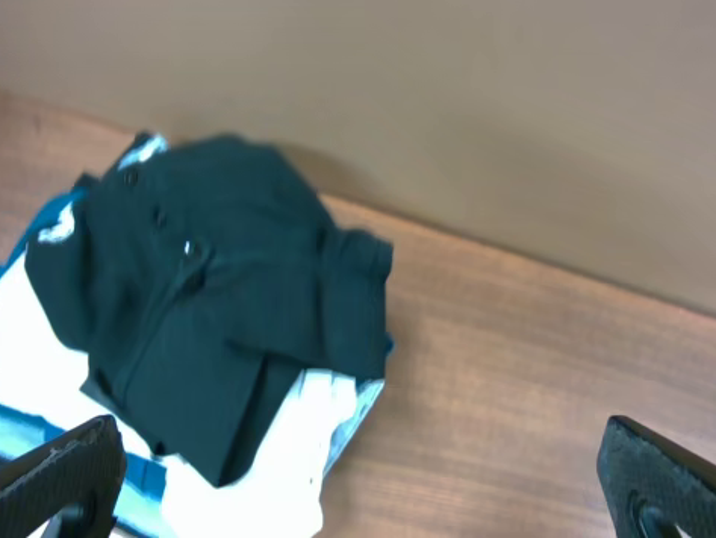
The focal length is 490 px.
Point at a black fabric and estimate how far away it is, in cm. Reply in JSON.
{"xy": [208, 285], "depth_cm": 27.4}
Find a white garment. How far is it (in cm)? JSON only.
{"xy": [265, 506], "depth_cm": 27.7}
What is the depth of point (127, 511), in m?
0.339
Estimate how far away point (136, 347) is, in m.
0.254
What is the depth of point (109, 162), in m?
0.500
